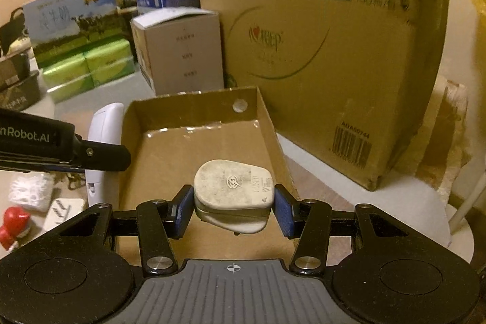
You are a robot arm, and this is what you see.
The dirty white fused plug at <234, 193> is roughly 0.040 m across.
The depth of the large carton at <335, 23> is 0.240 m.
